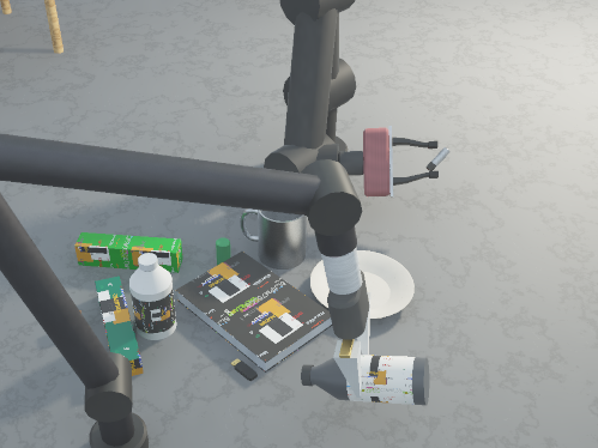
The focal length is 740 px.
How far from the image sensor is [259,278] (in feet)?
4.277

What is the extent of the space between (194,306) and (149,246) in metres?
0.158

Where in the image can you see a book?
[254, 310]

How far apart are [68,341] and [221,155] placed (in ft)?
2.814

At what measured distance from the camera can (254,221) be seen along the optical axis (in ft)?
4.838

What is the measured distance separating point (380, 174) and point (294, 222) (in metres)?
0.216

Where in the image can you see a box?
[127,250]

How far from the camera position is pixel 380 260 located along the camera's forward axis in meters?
1.363

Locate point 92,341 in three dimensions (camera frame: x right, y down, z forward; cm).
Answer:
(-25.3, 14.6, 89.4)

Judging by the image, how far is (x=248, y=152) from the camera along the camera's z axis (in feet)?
5.495

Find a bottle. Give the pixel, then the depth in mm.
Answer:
(152, 298), 1154 mm

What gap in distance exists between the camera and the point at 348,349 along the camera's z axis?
0.943 m

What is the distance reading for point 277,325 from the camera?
3.983 ft

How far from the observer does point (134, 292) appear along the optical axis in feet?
3.788

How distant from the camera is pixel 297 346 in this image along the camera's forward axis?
1204mm

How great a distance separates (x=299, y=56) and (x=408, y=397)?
2.286 ft

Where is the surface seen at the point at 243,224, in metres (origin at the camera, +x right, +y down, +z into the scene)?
(-0.102, 0.001, 1.371)
